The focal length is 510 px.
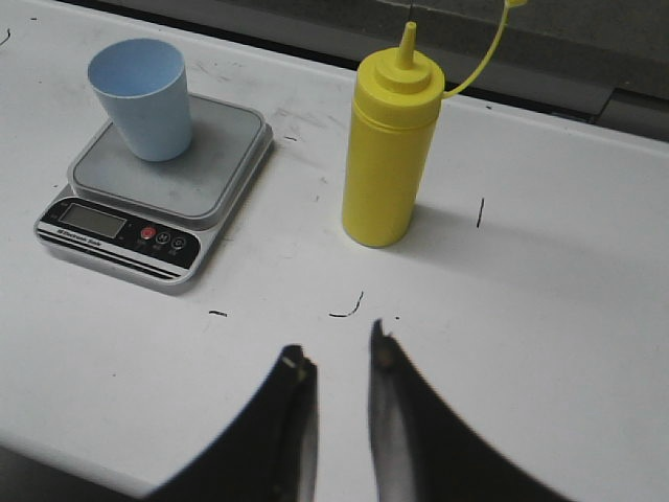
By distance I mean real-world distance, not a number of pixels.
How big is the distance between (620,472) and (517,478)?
1.222 feet

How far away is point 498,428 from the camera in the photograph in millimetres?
377

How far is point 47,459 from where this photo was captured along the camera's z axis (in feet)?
1.156

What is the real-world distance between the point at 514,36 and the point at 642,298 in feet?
0.905

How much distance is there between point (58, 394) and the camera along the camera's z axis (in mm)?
377

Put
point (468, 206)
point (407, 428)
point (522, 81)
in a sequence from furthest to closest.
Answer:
point (522, 81), point (468, 206), point (407, 428)

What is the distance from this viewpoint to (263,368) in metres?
0.396

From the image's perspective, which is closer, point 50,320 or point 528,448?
point 528,448

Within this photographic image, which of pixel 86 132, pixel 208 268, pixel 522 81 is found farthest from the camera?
pixel 522 81

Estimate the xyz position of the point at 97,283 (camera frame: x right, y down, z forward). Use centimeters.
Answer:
(-19.5, 3.7, 43.2)

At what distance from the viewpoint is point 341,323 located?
42.1 centimetres

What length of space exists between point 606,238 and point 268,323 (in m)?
0.323

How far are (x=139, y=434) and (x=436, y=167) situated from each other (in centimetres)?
36.0

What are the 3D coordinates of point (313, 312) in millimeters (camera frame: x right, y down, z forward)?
(-15, 61, 426)

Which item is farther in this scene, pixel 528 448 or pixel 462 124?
pixel 462 124

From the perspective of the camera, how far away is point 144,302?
1.388 feet

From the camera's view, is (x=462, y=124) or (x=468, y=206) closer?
(x=468, y=206)

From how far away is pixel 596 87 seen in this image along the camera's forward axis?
548mm

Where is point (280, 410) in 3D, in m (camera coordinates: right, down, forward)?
(-0.008, 0.028, 0.083)

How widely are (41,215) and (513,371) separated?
411 mm

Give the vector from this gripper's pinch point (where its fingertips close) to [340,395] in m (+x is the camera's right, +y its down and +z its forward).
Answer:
(0.004, 0.085, 0.270)

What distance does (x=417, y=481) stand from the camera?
0.064 meters

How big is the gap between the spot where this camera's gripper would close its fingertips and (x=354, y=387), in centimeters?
28.6

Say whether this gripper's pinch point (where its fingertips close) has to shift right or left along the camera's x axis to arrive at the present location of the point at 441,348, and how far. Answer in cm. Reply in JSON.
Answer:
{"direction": "right", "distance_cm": 8.5}

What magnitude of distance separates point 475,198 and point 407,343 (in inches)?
6.91

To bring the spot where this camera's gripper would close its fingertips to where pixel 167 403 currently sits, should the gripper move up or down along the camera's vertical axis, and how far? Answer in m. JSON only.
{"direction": "down", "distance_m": 0.087}

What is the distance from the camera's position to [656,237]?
0.488m
